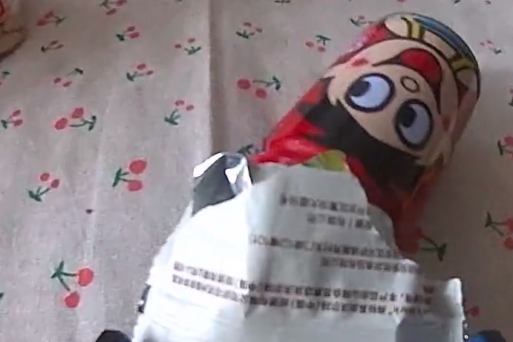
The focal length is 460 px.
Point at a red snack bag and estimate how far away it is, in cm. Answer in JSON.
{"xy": [393, 104], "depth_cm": 12.1}
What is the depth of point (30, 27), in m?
0.199
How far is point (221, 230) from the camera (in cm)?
10.1
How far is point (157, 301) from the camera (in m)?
0.104
